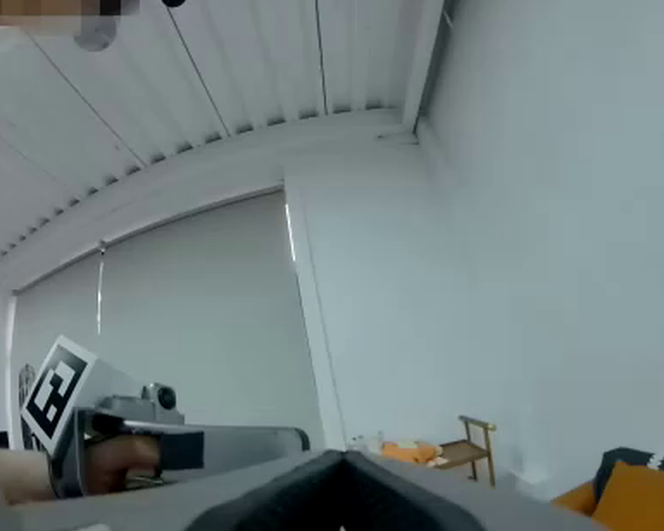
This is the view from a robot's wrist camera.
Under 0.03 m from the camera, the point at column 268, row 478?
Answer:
No.
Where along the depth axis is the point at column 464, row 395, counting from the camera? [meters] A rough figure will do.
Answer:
1.2 m.
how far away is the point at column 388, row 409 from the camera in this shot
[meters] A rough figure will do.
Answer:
1.2 m.
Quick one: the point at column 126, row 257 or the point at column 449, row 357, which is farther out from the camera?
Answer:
The point at column 126, row 257.
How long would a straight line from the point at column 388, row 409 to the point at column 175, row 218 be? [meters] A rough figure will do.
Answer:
2.2 m.
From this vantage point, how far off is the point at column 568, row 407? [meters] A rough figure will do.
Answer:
0.7 m.
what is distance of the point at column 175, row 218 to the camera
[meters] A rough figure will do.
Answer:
2.0 m.
